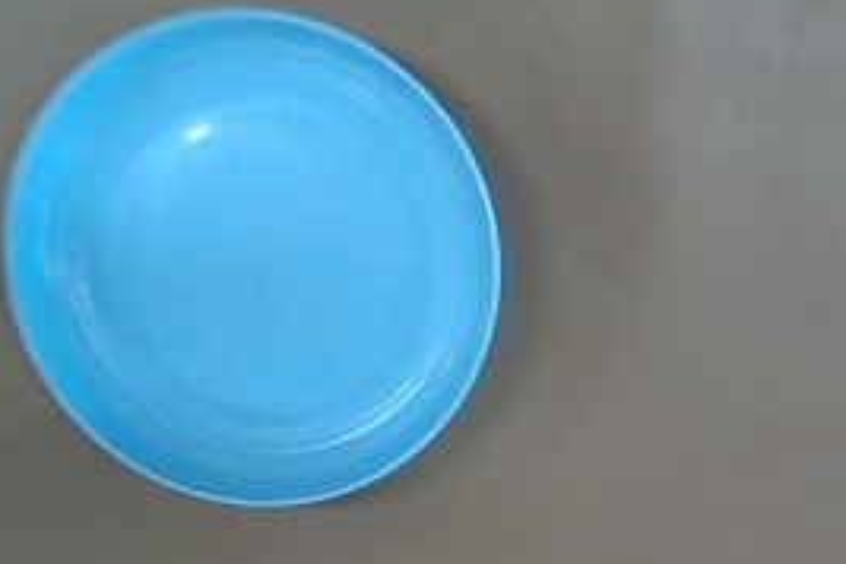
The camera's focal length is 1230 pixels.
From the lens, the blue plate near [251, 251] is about 0.509m away.
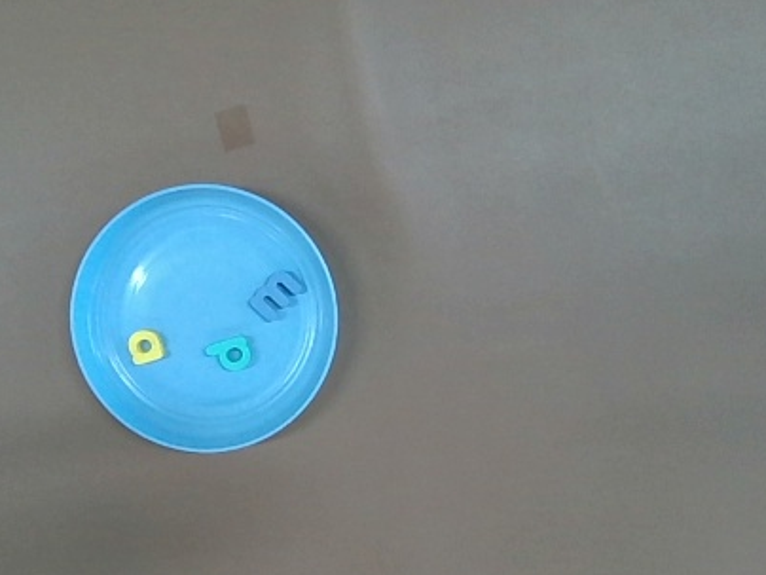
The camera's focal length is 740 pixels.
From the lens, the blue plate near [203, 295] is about 0.560m away.
